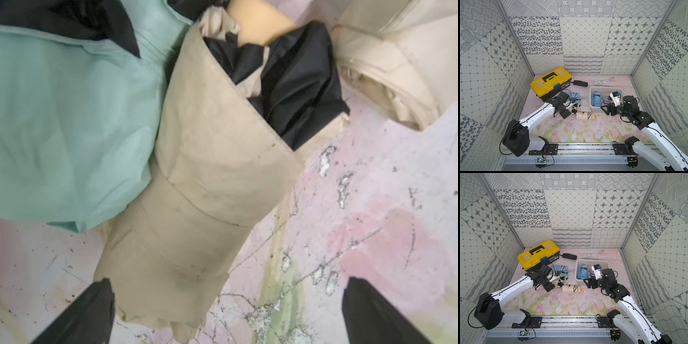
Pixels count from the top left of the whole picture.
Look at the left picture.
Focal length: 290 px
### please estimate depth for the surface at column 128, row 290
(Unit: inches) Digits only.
5.7

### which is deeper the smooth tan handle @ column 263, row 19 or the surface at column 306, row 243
surface at column 306, row 243

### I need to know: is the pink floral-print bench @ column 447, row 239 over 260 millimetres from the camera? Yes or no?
No.

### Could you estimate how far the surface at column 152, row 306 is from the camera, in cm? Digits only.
14.4

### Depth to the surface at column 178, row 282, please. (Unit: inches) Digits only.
5.4

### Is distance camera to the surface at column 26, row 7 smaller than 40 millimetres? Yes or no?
No.

